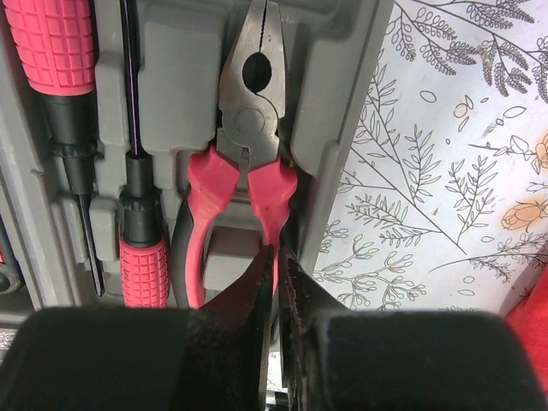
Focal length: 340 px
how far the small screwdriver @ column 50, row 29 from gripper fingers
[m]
0.112 metres
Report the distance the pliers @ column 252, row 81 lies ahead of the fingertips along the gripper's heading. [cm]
2.7 centimetres
